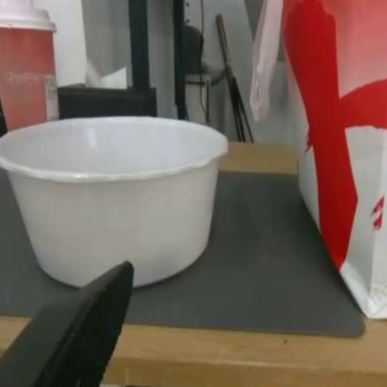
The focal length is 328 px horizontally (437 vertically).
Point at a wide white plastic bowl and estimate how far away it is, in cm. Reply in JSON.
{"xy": [109, 195], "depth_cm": 26.3}
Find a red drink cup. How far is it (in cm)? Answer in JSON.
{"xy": [20, 63], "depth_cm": 42.2}
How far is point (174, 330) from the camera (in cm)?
27.3
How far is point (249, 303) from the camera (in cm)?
30.4
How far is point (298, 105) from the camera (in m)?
0.354
